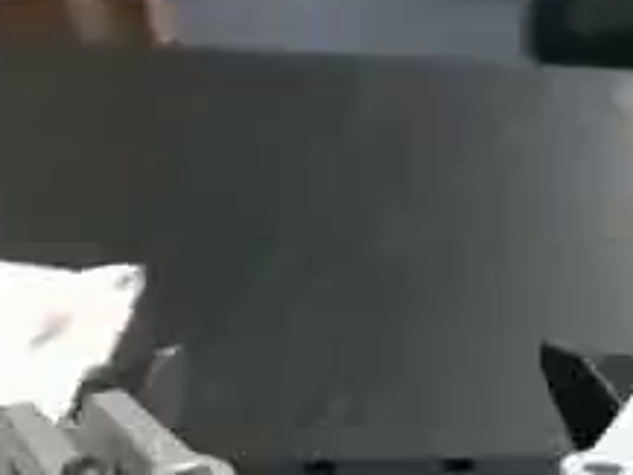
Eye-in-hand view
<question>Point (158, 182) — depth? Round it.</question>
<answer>54 cm</answer>
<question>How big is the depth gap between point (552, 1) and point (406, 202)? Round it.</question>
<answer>117 cm</answer>
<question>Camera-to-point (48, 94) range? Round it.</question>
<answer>66 cm</answer>
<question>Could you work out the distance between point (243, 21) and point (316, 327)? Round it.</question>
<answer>294 cm</answer>
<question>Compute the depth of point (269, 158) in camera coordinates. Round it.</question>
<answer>55 cm</answer>
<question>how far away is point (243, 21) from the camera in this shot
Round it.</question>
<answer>324 cm</answer>
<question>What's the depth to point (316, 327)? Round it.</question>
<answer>42 cm</answer>
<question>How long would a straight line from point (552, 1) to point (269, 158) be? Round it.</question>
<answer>127 cm</answer>
